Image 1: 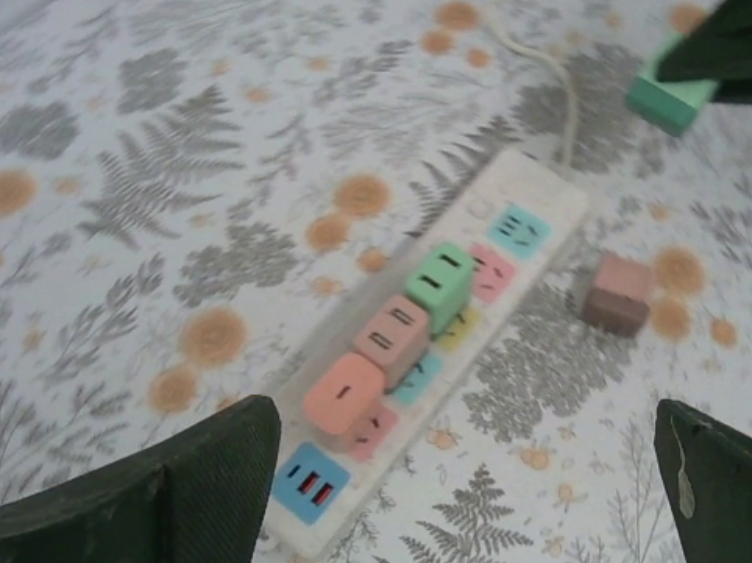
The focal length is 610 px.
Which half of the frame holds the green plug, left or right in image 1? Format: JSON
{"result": "right"}

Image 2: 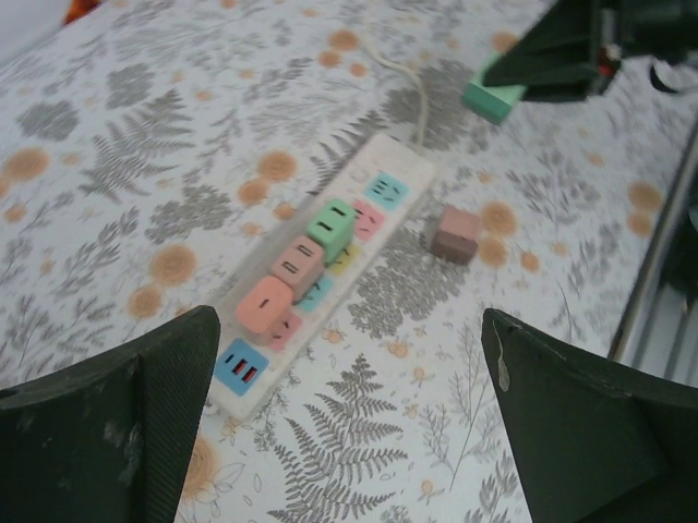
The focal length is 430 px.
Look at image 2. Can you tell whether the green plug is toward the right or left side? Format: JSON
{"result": "right"}

